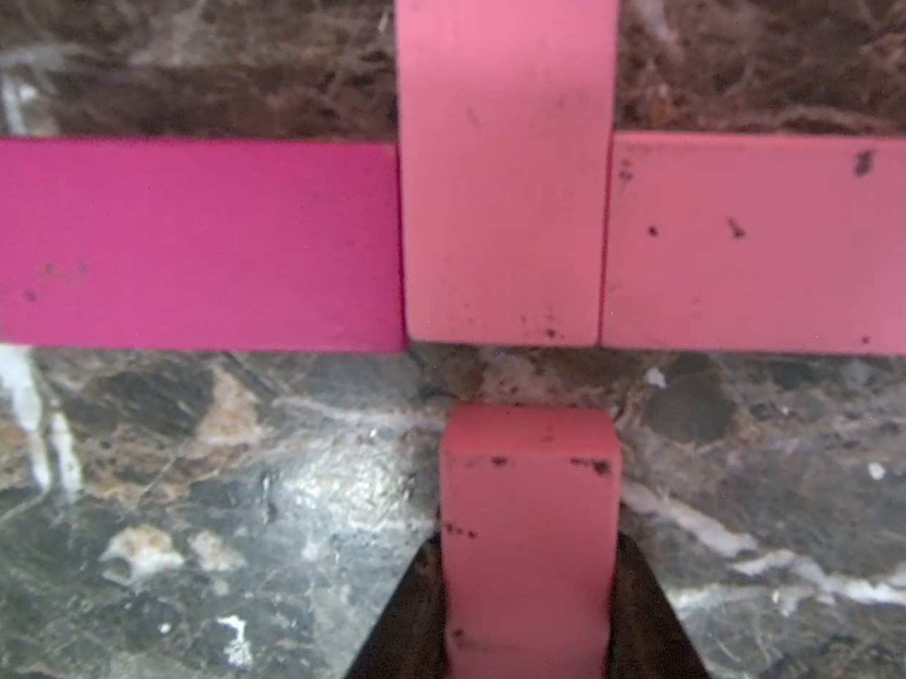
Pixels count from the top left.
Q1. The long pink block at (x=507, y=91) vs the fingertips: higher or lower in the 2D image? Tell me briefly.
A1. The long pink block at (x=507, y=91) is higher in the 2D image.

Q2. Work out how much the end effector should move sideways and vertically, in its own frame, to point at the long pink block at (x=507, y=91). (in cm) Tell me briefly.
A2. Move 0.3 centimeters left and 8.0 centimeters up.

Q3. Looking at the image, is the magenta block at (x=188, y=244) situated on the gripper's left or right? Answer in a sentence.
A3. Relative to the end effector, the magenta block at (x=188, y=244) falls on the left.

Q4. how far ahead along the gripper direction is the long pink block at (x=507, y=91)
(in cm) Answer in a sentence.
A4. Counting only the direction the gripper points, the long pink block at (x=507, y=91) is ahead of the jaw tips by 0.5 centimeters.

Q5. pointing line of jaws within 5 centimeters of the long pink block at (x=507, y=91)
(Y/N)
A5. N

